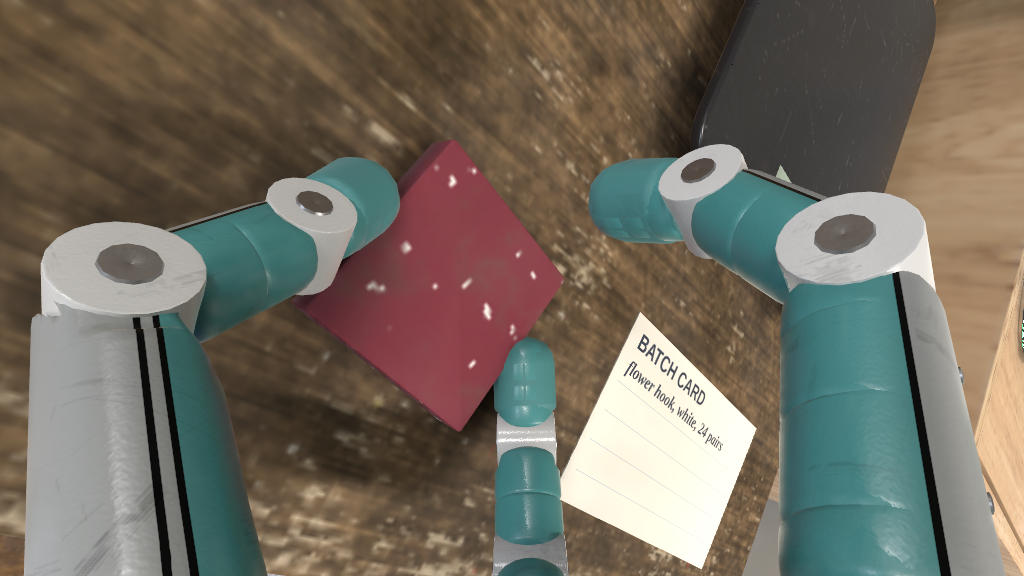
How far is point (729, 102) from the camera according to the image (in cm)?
19.4

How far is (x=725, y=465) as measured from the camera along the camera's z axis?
0.261 meters

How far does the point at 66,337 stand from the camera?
0.198 ft

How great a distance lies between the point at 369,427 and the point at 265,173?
68 mm

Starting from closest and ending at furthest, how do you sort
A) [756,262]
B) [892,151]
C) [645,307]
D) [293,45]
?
1. [756,262]
2. [293,45]
3. [645,307]
4. [892,151]

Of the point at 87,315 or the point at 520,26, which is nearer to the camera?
the point at 87,315

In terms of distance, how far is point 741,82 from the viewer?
0.647 ft

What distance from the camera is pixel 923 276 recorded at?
0.068 metres

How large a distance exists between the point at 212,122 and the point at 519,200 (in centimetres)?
8.3

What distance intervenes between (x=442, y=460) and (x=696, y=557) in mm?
167

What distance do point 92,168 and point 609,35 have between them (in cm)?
14.9

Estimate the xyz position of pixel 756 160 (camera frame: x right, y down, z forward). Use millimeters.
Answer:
(97, -51, 211)

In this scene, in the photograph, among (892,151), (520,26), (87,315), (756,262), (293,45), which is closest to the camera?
(87,315)

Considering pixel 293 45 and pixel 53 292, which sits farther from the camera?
pixel 293 45

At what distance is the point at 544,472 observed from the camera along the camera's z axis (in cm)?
14.0

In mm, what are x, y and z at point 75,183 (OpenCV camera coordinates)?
(-80, -19, 97)

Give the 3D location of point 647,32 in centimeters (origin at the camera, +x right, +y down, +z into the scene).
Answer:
(4.8, -9.1, 18.8)

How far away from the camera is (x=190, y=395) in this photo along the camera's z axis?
6.1 centimetres

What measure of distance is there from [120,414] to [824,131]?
0.915ft

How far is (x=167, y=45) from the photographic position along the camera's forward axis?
0.103 meters

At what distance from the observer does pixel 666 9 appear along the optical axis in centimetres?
19.3

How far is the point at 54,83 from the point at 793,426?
128 millimetres

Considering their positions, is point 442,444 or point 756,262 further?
point 442,444
